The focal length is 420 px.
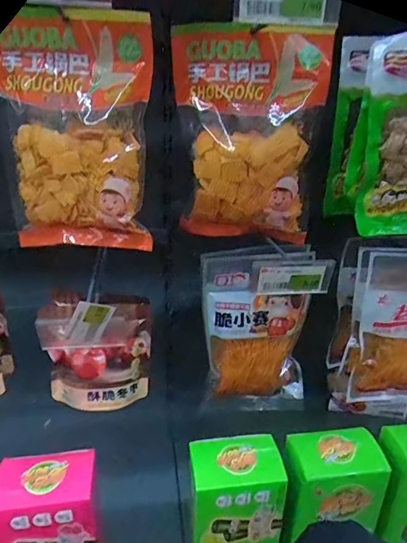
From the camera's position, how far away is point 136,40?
44.1 centimetres

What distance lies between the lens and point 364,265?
654 millimetres

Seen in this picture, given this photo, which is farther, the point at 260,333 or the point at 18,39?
the point at 260,333

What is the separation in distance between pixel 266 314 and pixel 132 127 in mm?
328

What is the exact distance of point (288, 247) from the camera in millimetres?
601

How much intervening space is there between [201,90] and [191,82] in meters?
0.016

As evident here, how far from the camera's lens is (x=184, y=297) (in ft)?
2.801

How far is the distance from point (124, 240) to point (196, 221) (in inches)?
4.21

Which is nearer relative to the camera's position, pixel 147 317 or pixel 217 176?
pixel 217 176

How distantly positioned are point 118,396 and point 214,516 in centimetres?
20.2

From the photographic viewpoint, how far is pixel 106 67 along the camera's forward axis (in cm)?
46.0

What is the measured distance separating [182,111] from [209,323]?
300 mm

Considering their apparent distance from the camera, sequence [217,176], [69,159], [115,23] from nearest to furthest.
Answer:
[115,23], [69,159], [217,176]

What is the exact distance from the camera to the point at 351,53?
59.0 centimetres

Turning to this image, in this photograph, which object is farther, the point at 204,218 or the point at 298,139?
the point at 204,218

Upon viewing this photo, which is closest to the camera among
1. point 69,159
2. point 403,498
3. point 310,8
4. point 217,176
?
point 310,8

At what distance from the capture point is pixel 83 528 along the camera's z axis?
20.57 inches

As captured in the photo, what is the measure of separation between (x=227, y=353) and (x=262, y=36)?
43.2 cm

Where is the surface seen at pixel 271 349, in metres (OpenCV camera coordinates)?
(0.106, 0.122, 0.650)

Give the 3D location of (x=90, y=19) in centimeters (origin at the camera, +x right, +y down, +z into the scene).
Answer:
(-12.0, -26.7, 44.2)

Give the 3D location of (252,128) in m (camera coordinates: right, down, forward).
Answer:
(0.063, -0.182, 0.531)

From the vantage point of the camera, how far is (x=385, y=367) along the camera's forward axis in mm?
680

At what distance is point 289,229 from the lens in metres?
0.580
